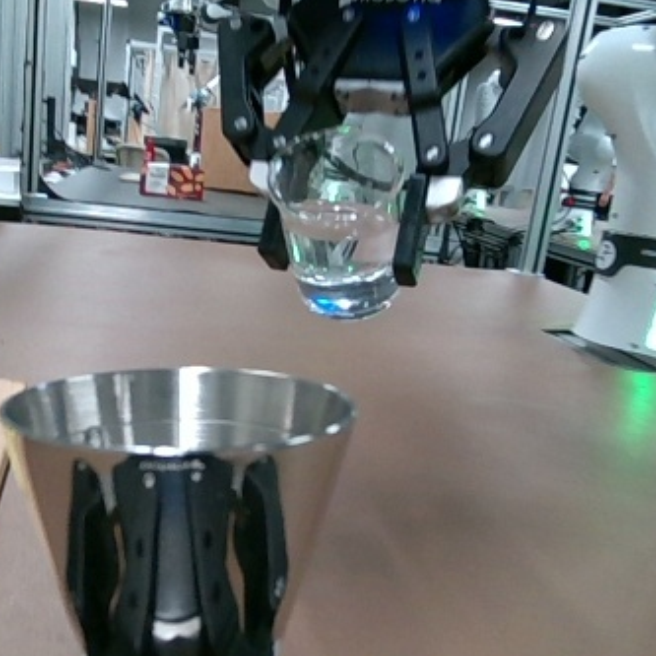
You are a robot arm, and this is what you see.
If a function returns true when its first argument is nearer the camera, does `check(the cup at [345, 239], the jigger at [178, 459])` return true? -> no
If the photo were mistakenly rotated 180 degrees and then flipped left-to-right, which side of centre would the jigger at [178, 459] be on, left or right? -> left
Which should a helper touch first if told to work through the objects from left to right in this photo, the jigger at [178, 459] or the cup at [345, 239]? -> the jigger
